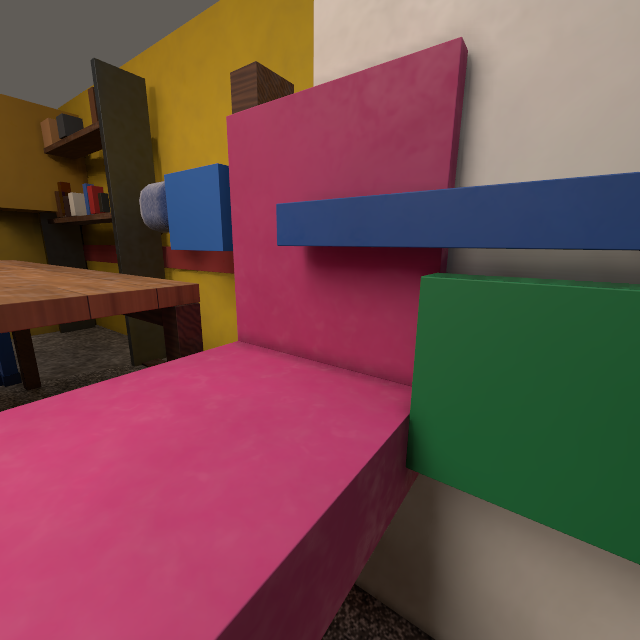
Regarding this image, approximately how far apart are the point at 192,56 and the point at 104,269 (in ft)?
7.010

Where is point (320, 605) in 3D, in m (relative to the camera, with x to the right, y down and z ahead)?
(0.001, 0.308, 0.344)

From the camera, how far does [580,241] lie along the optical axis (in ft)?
1.204

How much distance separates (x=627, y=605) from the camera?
50.6 centimetres

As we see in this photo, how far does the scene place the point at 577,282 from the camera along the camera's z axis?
0.398 meters

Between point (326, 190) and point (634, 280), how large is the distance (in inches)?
19.95

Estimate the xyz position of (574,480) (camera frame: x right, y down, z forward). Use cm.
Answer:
(31.7, 20.0, 39.6)

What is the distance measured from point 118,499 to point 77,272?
107.9 cm

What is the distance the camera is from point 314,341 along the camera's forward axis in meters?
0.728

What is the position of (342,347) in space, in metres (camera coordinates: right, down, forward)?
(0.048, 0.059, 0.686)

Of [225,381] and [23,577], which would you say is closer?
[23,577]

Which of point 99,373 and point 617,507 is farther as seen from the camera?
point 99,373

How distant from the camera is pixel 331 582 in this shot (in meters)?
0.359

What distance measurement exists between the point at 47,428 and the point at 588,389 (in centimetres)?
71.8

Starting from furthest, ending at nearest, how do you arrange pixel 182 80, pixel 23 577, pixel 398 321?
pixel 182 80
pixel 398 321
pixel 23 577

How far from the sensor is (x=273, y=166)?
2.314 feet

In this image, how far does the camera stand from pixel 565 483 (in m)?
0.403

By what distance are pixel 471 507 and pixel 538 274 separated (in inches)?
18.10

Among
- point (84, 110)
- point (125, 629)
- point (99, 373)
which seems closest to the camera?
point (125, 629)

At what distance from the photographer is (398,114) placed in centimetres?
53.3

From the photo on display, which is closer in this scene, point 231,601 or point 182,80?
point 231,601

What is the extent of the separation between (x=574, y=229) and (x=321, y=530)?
0.434m

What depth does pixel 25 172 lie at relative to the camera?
104.07 inches
